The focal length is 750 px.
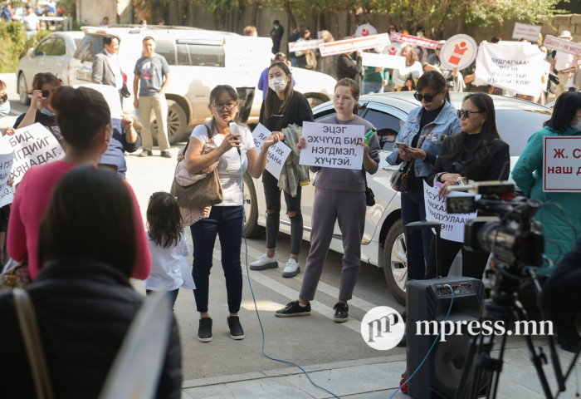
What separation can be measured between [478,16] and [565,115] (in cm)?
1675

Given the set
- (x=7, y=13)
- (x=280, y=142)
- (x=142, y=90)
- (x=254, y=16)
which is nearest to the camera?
(x=280, y=142)

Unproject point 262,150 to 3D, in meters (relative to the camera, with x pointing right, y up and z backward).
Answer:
(-0.21, 0.36, -5.62)

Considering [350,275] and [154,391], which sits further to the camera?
[350,275]

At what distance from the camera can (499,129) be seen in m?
6.54

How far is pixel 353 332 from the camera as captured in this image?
19.4 ft

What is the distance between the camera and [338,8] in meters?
25.7

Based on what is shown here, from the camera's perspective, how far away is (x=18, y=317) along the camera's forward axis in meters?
1.77

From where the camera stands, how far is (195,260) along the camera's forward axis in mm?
5543

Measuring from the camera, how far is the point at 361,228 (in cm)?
603

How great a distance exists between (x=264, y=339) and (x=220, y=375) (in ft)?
2.51

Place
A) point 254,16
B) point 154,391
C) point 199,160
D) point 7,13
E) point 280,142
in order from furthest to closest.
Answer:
point 7,13 > point 254,16 > point 280,142 > point 199,160 > point 154,391

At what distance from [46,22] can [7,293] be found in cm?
4264

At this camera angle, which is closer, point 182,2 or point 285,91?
point 285,91

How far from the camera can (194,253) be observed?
5.55m

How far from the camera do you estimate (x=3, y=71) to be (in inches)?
1092

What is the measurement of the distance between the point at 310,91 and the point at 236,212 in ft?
34.1

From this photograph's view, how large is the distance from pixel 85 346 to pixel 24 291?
200mm

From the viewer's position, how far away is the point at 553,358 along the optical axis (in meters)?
2.81

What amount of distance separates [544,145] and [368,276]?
8.56ft

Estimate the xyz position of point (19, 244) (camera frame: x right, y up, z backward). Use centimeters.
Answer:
(-115, -19, -320)

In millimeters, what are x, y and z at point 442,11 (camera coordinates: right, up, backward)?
(4344, 5362, -21438)

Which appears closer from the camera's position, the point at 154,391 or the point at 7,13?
the point at 154,391
